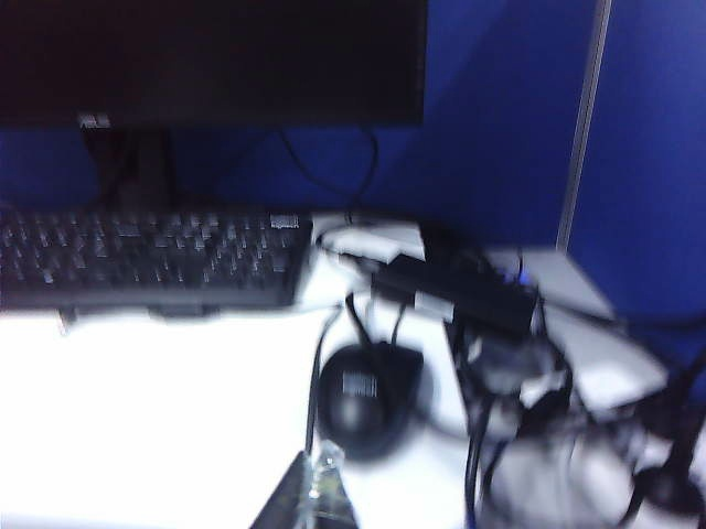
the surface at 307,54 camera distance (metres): 0.441
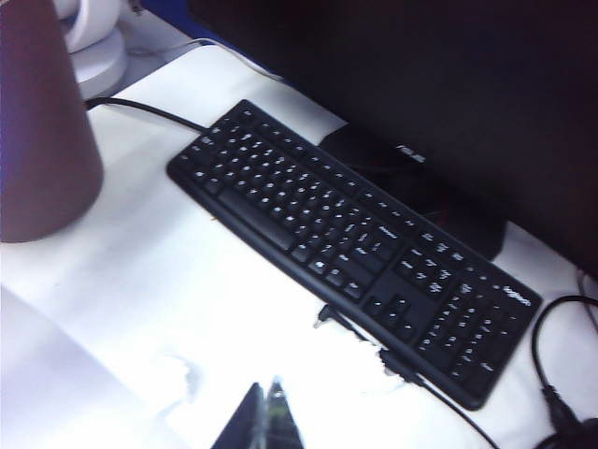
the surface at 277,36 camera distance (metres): 0.426
